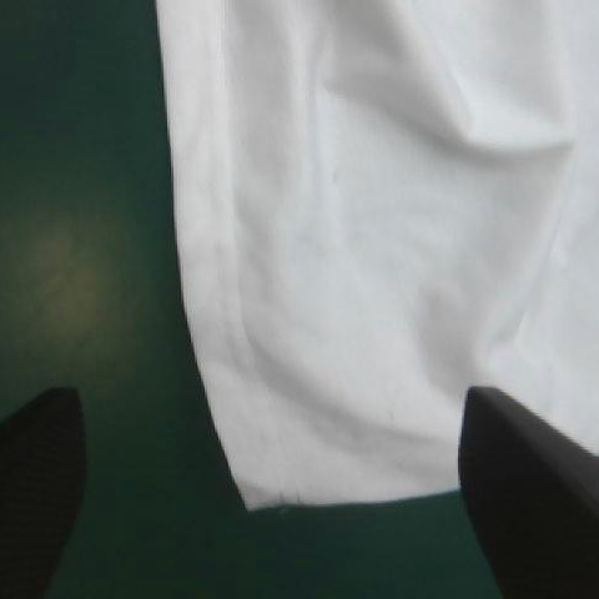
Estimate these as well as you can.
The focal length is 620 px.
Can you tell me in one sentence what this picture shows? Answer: A wrinkled white cloth lies on a dark green surface, with two dark gripper fingers reaching in from the bottom corners.
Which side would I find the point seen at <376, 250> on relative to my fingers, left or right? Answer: right
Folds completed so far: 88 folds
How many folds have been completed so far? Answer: 88 folds
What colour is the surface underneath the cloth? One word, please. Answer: Green
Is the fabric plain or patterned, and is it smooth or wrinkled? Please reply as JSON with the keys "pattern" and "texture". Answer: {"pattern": "plain", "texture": "wrinkled"}
